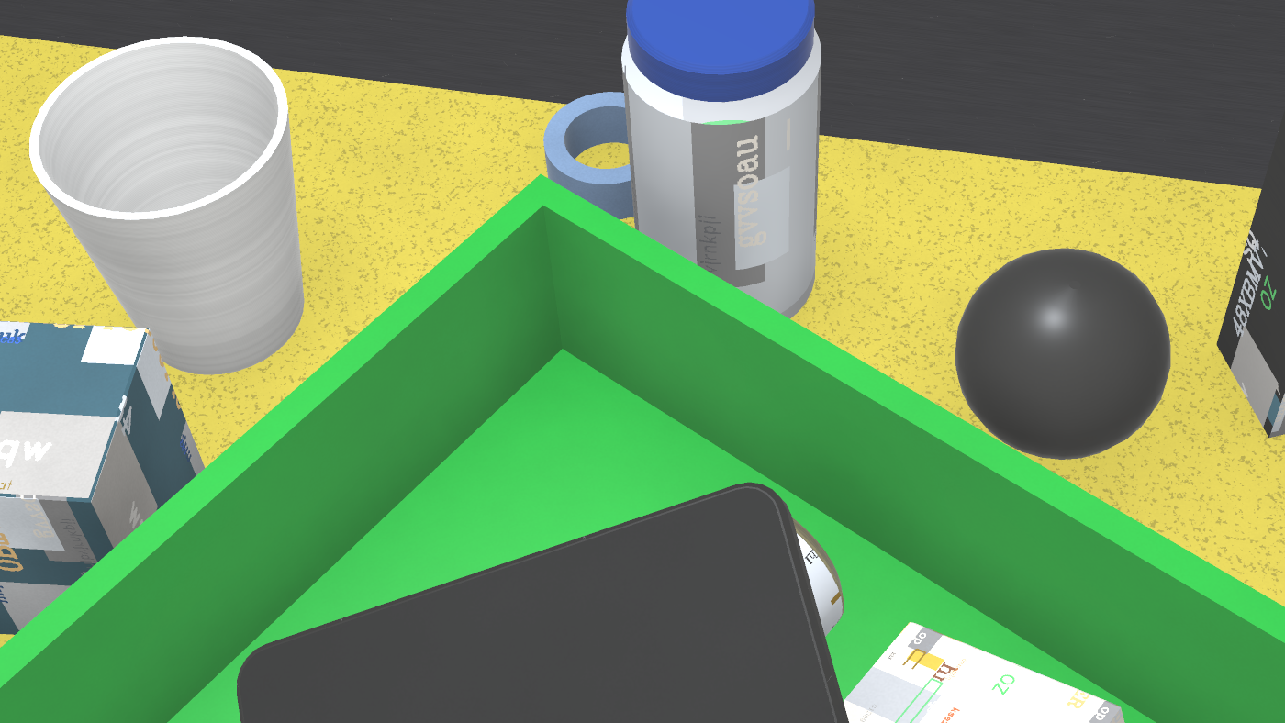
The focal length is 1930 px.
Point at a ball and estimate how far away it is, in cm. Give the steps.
Pixel: (1063, 353)
Opposite edges: (966, 401), (1158, 305)
Size in pixels = √((1158 − 966)² + (401 − 305)²) = 215 px
Real size ≈ 6.5 cm
Depth = focal length × real size / size in pixels = 1930 × 6.5 / 215 = 58.3 cm
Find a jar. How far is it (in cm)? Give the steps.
Pixel: (727, 138)
Opposite edges: (630, 159), (818, 159)
Size in pixels = 818 − 630 = 188 px
Real size ≈ 5.9 cm
Depth = focal length × real size / size in pixels = 1930 × 5.9 / 188 = 60.6 cm
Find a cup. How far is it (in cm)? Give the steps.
Pixel: (173, 155)
Opposite edges: (109, 53), (293, 333)
Size in pixels = √((293 − 109)² + (333 − 53)²) = 335 px
Real size ≈ 11.2 cm
Depth = focal length × real size / size in pixels = 1930 × 11.2 / 335 = 64.5 cm
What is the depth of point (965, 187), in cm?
70.1
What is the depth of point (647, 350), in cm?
62.0
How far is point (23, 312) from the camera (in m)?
0.69
